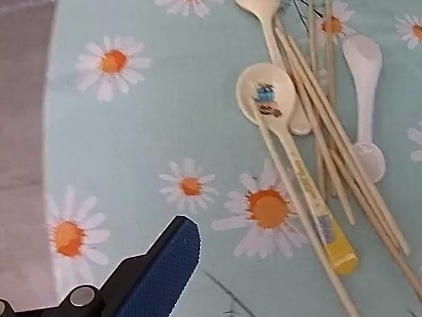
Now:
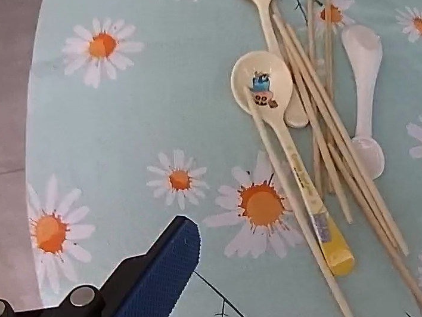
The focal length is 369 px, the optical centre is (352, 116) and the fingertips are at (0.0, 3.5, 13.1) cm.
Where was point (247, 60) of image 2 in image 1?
[251, 72]
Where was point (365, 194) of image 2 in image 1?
[366, 197]
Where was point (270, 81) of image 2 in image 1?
[274, 92]
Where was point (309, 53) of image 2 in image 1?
[311, 64]
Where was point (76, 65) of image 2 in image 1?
[89, 81]
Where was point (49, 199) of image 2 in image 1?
[67, 207]
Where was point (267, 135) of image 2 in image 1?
[272, 143]
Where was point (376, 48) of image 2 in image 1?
[376, 57]
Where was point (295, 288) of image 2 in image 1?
[301, 287]
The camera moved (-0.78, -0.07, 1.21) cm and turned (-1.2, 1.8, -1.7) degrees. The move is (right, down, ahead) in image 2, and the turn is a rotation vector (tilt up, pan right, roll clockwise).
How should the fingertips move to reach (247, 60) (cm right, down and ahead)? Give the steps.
In image 1: (251, 72)
Lens distortion: small
Without the rotation = (251, 72) rotated by (1.2, -1.8, 1.7) degrees = (240, 61)
Parallax in x = 240 - 247 = -7 px, too small to triangulate
Depth by eye ≈ 24.0 cm
Right of the camera ≈ -7.1 cm
Down from the camera ≈ -3.8 cm
From the fingertips = (right, down, depth) - fingertips = (-7.1, -3.8, 24.0) - (0.0, 3.5, 13.1) = (-7.1, -7.3, 10.9) cm
Between the fingers? no
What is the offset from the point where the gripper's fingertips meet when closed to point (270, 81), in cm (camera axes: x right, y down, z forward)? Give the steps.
In image 1: (274, 92)
Lens distortion: small
Without the rotation = (274, 92) rotated by (1.2, -1.8, 1.7) degrees = (263, 82)
Parallax in x = 263 - 270 = -7 px, too small to triangulate
Depth by eye ≈ 25.2 cm
Right of the camera = (x - centre x) · depth / focal length = (270 - 352) · 25.2 / 369 = -5.6 cm
Down from the camera = (y - centre y) · depth / focal length = (81 - 116) · 25.2 / 369 = -2.4 cm
From the fingertips = (right, down, depth) - fingertips = (-5.6, -2.4, 25.2) - (0.0, 3.5, 13.1) = (-5.6, -5.9, 12.1) cm
Between the fingers? no
